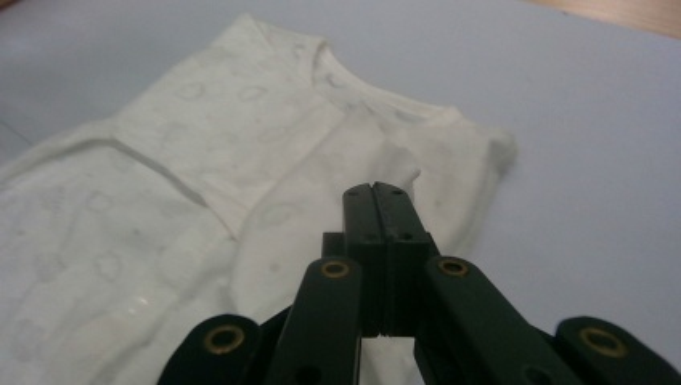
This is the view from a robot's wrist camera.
Hey, which is nearer the camera, the point at (201, 212) or the point at (198, 129)? Answer: The point at (201, 212).
Depth estimate for the point at (65, 24), please. In m, please. Answer: 0.289m.
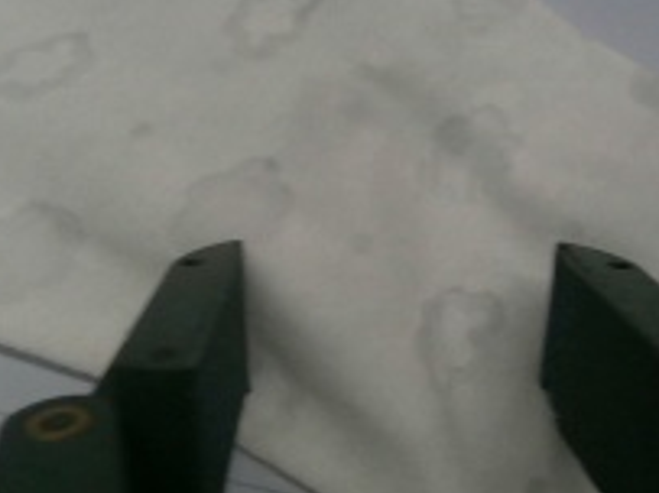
Hey, which is nearer the camera, the point at (579, 251) or the point at (53, 92)? Answer: The point at (579, 251).
Depth estimate for the point at (387, 413), please. In m, please. Answer: 0.105m.
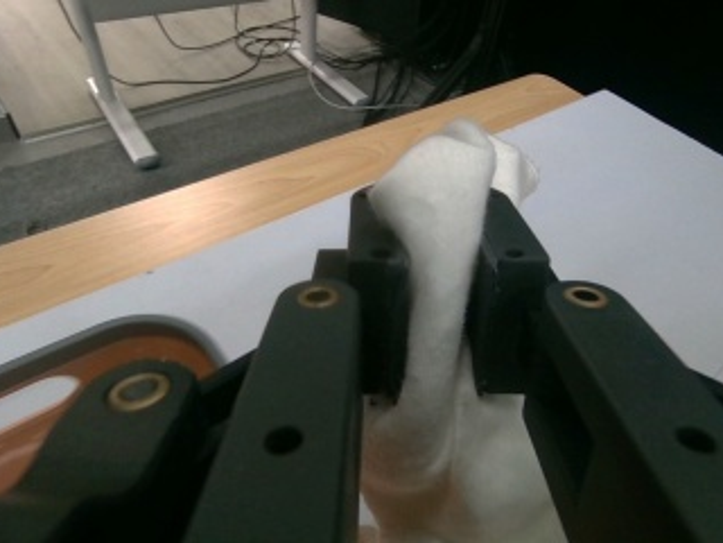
Hey, which is nearer the camera, the point at (317, 369) or the point at (319, 98)? Answer: The point at (317, 369).
Depth estimate for the point at (23, 243), please. In m, please. Answer: 0.388m.
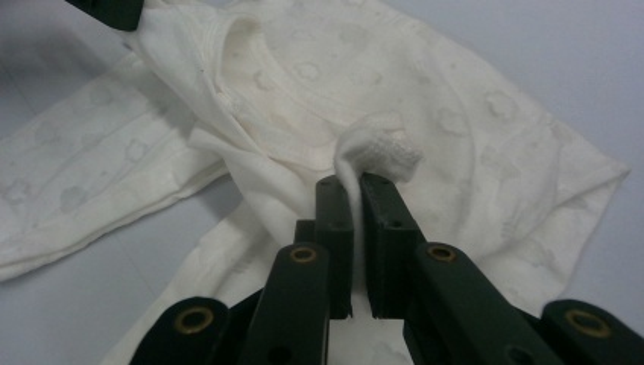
Hey, which is nearer the camera, the point at (132, 145) or the point at (189, 266)? Answer: The point at (189, 266).
Depth estimate for the point at (465, 195), please. In m, please. Answer: 0.165m.
